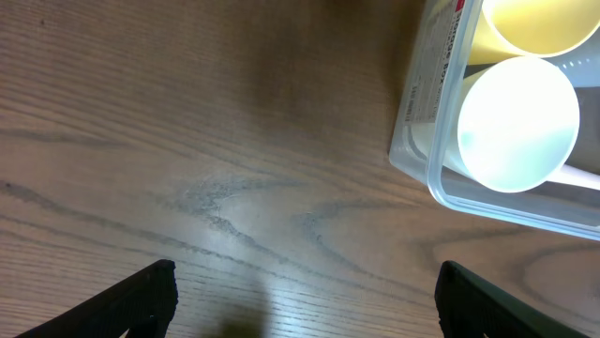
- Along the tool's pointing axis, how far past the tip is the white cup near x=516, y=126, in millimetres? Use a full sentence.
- The forward offset of the white cup near x=516, y=126 from the gripper's fingertips along the approach axis is 107 mm.
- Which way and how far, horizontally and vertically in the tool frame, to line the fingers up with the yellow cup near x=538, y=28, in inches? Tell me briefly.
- You'd move 6.0 in right and 2.7 in up.
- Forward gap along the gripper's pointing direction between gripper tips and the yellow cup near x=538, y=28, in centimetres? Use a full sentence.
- In the pointing direction, the distance still to close between the jaws and the yellow cup near x=538, y=28 is 14.4 cm.
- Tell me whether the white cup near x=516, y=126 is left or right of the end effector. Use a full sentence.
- In the photo, the white cup near x=516, y=126 is found to the right of the gripper.
